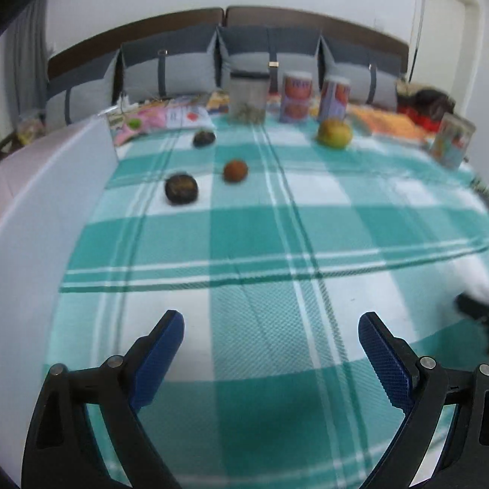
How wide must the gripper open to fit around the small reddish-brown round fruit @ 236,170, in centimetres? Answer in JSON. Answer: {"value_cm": 3.1}
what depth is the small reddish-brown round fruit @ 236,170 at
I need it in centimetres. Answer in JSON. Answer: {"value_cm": 27.5}
